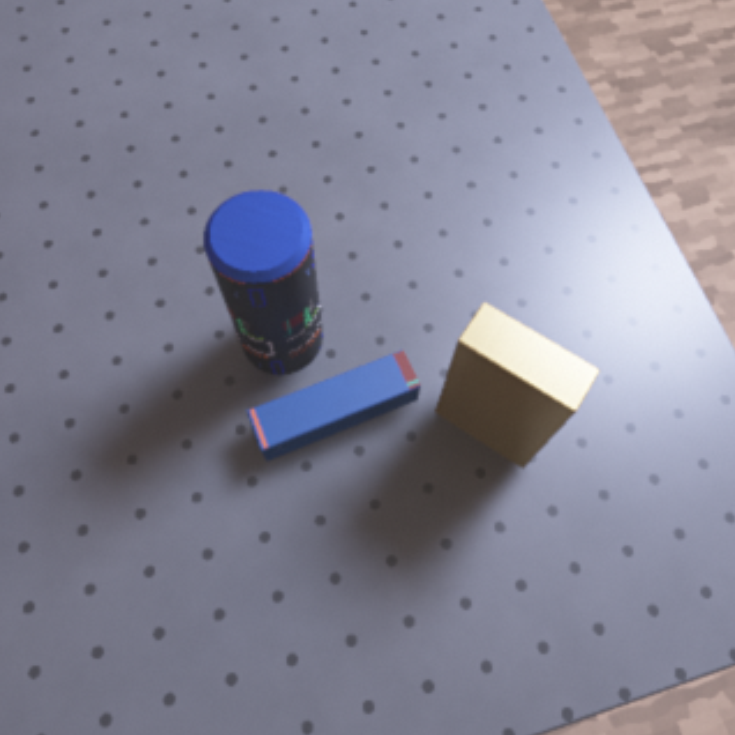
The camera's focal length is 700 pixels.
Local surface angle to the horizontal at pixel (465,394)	90 deg
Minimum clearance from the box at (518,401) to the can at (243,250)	0.083 meters
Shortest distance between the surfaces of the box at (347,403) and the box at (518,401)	0.013 meters
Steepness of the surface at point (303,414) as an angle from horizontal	0 deg
